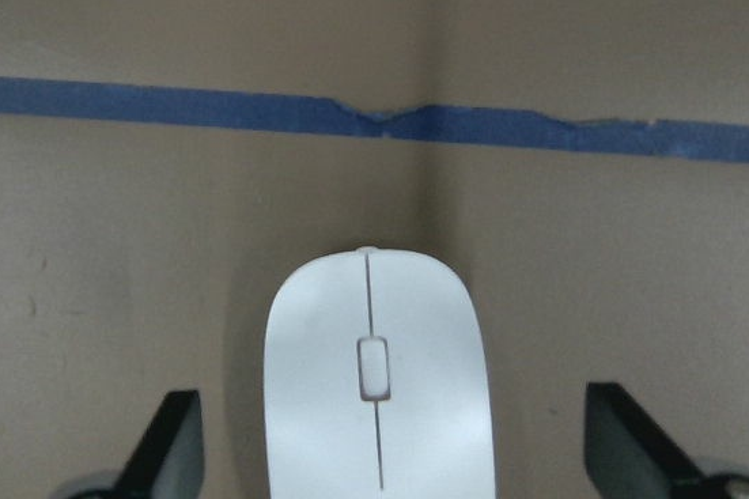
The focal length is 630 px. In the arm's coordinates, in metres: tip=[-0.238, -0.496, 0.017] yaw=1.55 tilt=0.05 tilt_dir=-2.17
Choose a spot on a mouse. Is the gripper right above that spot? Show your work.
Mouse: at (377, 403)
Where the gripper would land: (389, 400)
Error right in the image ≈ -0.003 m
Error up in the image ≈ 0.001 m
Image right, in the arm's axes = (cos(yaw), sin(yaw)) = (cos(1.55), sin(1.55)) = (0.021, 1.000)
Image up, in the arm's axes = (-sin(yaw), cos(yaw)) = (-1.000, 0.021)
Move = error right * image right + error up * image up = -0.003 * (0.021, 1.000) + 0.001 * (-1.000, 0.021) = (-0.001, -0.003) m
Goal = tip + move = (-0.238, -0.496) + (-0.001, -0.003) = (-0.239, -0.499) m
Length of the move = sqrt((-0.001)^2 + (-0.003)^2) = 0.003 m
Lined up (within 0.02 m)? 0.003 < 0.02, so yes
